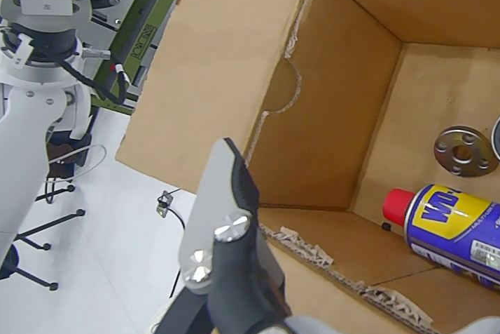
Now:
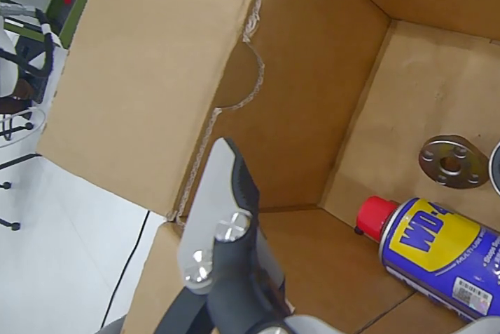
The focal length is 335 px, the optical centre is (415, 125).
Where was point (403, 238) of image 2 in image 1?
[424, 214]
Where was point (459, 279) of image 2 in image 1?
[475, 242]
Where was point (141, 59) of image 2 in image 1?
[205, 77]
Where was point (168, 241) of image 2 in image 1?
hidden
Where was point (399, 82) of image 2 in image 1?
[413, 93]
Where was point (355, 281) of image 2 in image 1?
[384, 255]
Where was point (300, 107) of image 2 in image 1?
[330, 115]
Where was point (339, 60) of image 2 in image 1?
[361, 76]
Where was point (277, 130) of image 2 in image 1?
[312, 134]
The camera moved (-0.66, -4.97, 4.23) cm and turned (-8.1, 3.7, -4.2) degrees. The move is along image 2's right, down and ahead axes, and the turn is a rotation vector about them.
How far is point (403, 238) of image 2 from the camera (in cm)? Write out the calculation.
Same point in image 1: (424, 214)
Lens distortion: small
Without the rotation = (424, 214) rotated by (8.1, -3.7, 4.2) degrees = (398, 165)
Shift in y = 165 - 238 = -73 px
Pixels from centre = 165 - 125 = 40 px
Depth = (focal length * move down - pixels from centre * move ahead) / shift = (335 * (-4.97) - 40 * 4.23) / (-73) = (-1664.95 - 169.2) / (-73) = -1834.15 / (-73) = 25.1 cm
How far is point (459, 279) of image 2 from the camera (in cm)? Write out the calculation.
Same point in image 1: (475, 242)
Lens distortion: small
Without the rotation = (475, 242) rotated by (8.1, -3.7, 4.2) degrees = (444, 193)
Shift in y = 193 - 279 = -86 px
Pixels from centre = 193 - 125 = 68 px
Depth = (focal length * move down - pixels from centre * move ahead) / shift = (335 * (-4.97) - 68 * 4.23) / (-86) = (-1664.95 - 287.64) / (-86) = -1952.59 / (-86) = 22.7 cm
